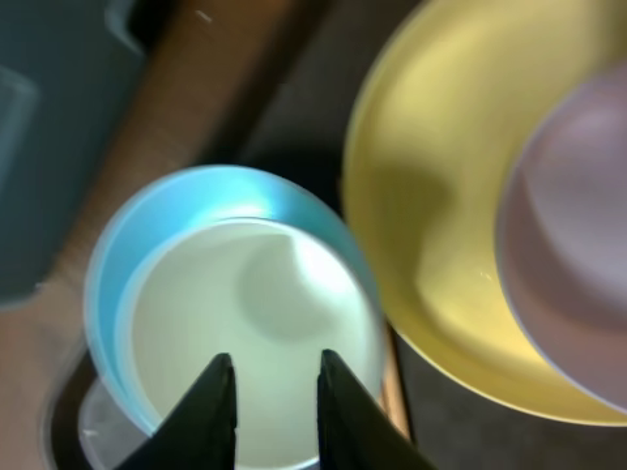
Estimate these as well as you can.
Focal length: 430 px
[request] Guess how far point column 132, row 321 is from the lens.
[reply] 17.3 centimeters.
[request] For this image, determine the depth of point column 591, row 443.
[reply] 19.7 centimeters.
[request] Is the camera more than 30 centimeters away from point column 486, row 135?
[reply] No.
